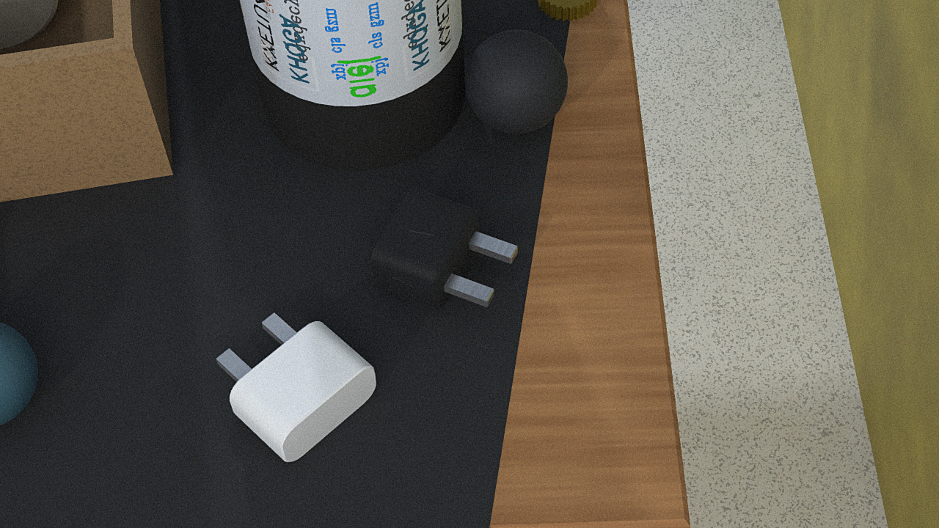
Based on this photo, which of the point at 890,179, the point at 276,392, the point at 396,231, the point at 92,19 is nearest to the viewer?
the point at 276,392

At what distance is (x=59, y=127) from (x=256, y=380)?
0.454 feet

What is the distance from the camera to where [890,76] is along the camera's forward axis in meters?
1.17

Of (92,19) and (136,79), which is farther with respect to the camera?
(92,19)

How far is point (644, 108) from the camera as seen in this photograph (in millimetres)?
1517

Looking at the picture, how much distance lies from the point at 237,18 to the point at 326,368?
0.21 m

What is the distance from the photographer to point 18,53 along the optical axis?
530 millimetres

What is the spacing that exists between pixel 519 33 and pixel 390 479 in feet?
0.63

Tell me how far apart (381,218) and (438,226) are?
1.67 inches

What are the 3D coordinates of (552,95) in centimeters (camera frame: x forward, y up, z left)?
(57.2, 6.8, -3.3)

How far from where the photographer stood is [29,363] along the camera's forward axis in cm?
50.9

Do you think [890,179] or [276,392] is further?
[890,179]

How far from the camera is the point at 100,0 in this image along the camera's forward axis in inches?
25.56

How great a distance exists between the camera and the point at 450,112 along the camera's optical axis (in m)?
0.59

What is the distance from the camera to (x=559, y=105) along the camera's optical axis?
58.0 cm

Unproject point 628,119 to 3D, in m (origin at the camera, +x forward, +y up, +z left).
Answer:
(0.601, 0.061, -0.068)

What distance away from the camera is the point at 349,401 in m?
0.51
